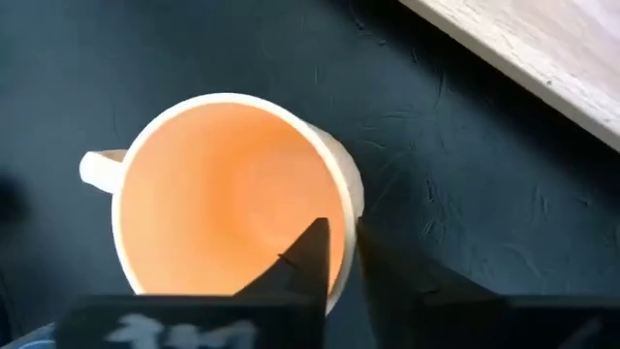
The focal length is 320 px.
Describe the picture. A white cup with an orange interior sits on a dark surface, with black gripper fingers at the bottom and a pale wood-like edge at the top right.
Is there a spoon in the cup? No, there isn't.
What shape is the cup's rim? Round
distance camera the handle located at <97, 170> 0.121 metres.
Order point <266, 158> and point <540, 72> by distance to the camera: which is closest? Point <540, 72>.
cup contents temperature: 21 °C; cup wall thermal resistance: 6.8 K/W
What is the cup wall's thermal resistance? The cup wall's thermal resistance is 6.8 K/W.
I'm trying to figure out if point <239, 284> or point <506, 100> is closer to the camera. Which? Point <239, 284>.
